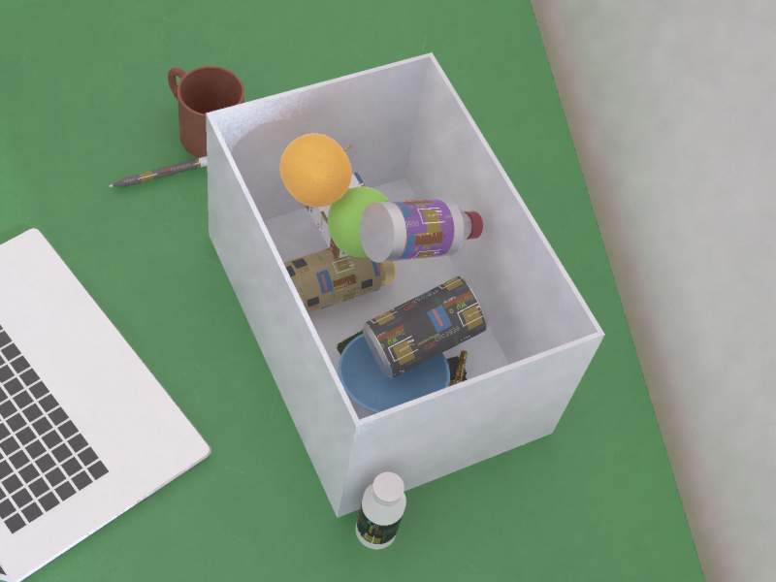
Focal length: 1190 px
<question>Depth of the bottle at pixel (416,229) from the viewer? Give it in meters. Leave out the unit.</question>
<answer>1.20</answer>
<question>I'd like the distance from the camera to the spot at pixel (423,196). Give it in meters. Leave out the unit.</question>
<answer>1.44</answer>
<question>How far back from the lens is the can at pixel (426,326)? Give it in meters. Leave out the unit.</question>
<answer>1.24</answer>
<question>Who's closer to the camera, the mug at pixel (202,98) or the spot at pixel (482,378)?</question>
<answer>spot at pixel (482,378)</answer>
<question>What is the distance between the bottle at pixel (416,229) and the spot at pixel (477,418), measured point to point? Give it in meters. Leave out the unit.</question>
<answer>0.20</answer>
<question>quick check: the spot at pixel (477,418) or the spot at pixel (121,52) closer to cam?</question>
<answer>spot at pixel (477,418)</answer>
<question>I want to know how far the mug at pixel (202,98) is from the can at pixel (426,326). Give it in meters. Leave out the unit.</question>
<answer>0.45</answer>
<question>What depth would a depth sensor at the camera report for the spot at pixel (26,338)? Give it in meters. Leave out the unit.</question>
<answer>1.29</answer>
